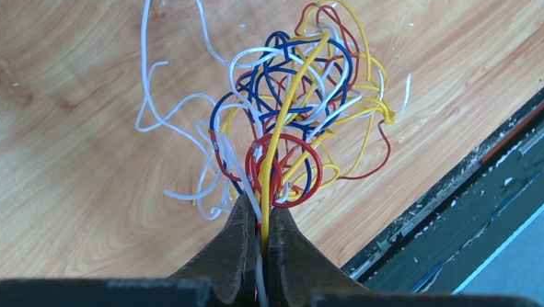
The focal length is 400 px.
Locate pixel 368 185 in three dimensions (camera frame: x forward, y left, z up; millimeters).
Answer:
(355, -86, -28)

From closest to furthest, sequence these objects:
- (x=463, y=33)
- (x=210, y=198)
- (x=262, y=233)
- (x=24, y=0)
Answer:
1. (x=262, y=233)
2. (x=24, y=0)
3. (x=210, y=198)
4. (x=463, y=33)

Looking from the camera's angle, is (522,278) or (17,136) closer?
(17,136)

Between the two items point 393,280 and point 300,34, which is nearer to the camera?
point 300,34

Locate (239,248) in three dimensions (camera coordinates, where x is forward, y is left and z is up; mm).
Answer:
(94, 8, -22)

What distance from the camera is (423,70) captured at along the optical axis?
0.342 meters

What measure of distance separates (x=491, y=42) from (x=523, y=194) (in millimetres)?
202

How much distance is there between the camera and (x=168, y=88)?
0.248m

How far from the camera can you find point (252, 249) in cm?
9.4

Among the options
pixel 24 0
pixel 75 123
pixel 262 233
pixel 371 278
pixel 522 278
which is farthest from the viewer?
pixel 522 278

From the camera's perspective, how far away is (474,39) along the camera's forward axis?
359mm

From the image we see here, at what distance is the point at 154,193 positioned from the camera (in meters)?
0.265

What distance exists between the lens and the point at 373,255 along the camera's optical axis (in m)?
0.393

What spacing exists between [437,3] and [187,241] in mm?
274

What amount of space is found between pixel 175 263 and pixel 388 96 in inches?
8.49

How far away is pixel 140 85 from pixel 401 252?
304mm

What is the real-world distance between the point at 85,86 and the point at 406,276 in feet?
1.174

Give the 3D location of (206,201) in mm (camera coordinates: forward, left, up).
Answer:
(285, 47, -35)

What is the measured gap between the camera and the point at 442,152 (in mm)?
388

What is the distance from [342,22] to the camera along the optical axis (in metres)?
0.290

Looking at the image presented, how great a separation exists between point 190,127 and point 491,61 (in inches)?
11.57

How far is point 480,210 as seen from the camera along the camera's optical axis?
0.444 metres

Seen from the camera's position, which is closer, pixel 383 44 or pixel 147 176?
pixel 147 176
